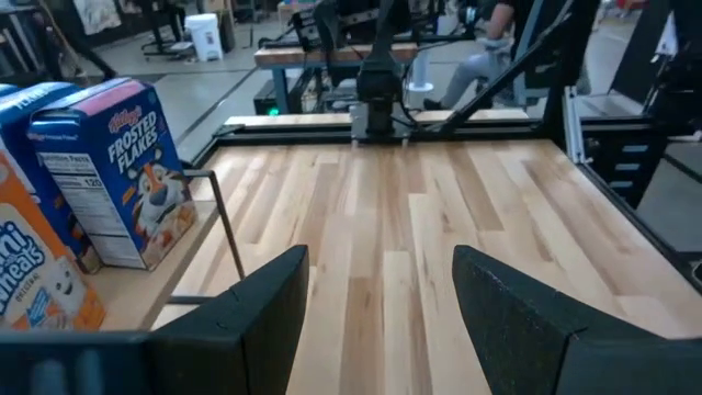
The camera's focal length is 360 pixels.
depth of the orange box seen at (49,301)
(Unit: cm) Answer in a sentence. The orange box seen at (49,301) appears at a camera distance of 18.9 centimetres.
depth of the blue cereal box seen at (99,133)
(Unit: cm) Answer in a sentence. The blue cereal box seen at (99,133) appears at a camera distance of 21.5 centimetres.
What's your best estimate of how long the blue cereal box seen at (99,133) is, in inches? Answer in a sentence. Judging from the image, the blue cereal box seen at (99,133) is about 5.0 inches long.
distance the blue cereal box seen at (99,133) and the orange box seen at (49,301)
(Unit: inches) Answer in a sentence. Measured point to point, the blue cereal box seen at (99,133) and the orange box seen at (49,301) are 3.9 inches apart.
